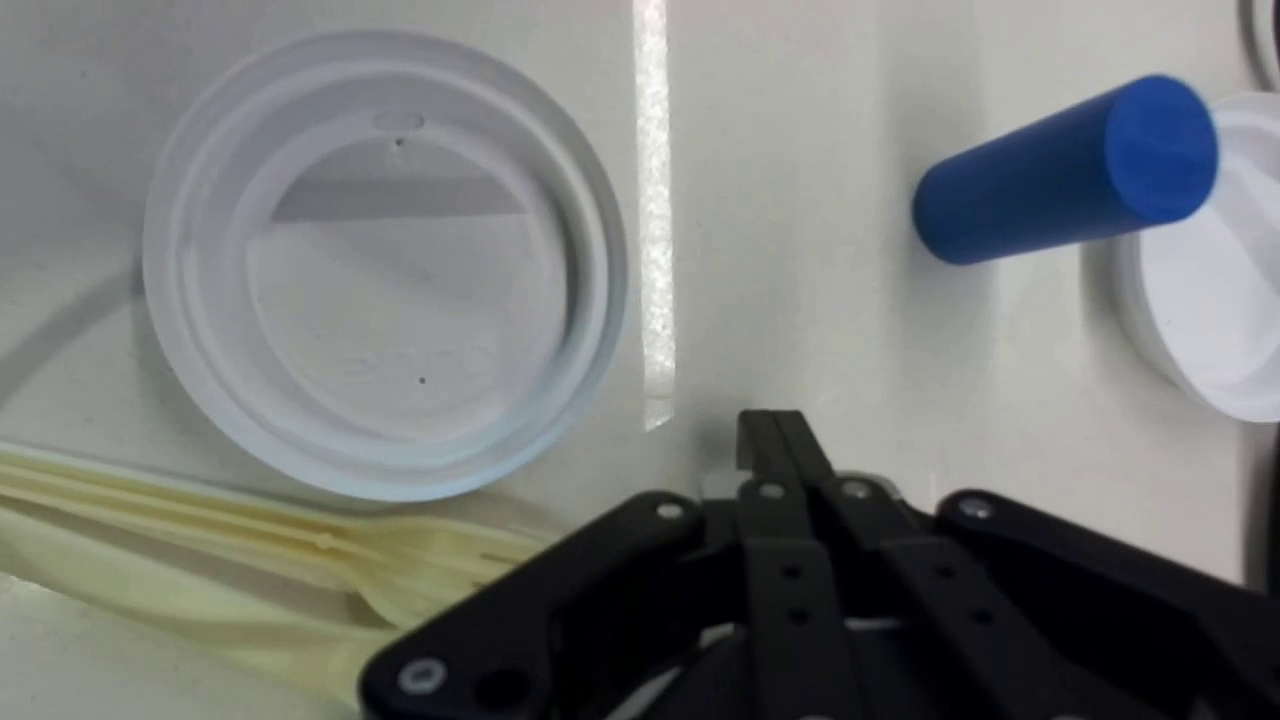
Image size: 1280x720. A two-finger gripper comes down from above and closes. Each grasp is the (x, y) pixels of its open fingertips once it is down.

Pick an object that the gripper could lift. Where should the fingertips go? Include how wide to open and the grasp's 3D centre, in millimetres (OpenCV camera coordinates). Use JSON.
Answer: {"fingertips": [[1017, 76], [1070, 291]], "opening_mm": 52, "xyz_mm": [94, -42, 172]}

